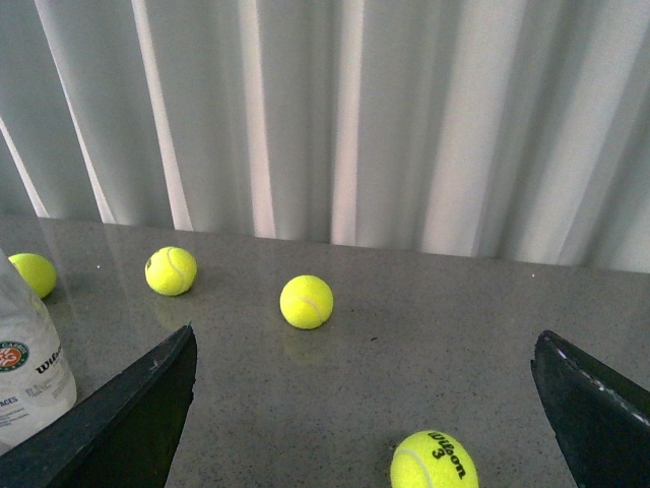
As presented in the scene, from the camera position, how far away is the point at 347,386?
44.1 cm

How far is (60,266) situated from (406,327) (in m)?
0.535

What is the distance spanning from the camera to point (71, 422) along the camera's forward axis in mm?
67

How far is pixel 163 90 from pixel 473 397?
23.03 inches

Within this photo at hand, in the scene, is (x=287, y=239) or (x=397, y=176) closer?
(x=397, y=176)

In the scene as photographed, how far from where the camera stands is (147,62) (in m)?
0.577

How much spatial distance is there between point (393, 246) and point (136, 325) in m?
0.429

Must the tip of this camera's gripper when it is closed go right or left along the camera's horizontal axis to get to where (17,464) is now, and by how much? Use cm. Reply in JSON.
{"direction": "left", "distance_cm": 5.3}

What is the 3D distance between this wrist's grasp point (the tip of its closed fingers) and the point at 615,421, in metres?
0.054

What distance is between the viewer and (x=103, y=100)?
63.5cm

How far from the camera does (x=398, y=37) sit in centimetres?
53.4

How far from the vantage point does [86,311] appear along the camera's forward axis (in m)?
0.539

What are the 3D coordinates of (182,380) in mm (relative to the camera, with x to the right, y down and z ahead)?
(-32, 30, 90)

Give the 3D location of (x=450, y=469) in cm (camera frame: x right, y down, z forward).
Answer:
(9.1, 16.0, 29.2)

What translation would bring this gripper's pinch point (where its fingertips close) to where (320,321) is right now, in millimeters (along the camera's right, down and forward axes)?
(-14, 69, 408)

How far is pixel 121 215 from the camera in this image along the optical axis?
2.427 ft

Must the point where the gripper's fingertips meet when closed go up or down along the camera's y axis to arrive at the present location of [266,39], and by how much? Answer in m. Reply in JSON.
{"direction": "up", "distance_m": 0.307}

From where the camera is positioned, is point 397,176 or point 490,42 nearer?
point 490,42

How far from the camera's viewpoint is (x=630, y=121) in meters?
0.559

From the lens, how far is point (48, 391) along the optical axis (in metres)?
0.341

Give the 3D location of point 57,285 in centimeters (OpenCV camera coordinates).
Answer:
(-39.2, 5.3, 58.6)

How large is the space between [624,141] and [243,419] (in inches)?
24.77

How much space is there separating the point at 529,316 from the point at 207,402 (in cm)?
43.2

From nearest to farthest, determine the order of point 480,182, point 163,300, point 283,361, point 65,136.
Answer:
1. point 283,361
2. point 163,300
3. point 480,182
4. point 65,136

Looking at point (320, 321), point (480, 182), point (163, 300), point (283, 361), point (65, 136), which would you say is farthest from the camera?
point (65, 136)

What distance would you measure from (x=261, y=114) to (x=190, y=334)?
0.556m

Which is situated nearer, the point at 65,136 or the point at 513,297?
the point at 513,297
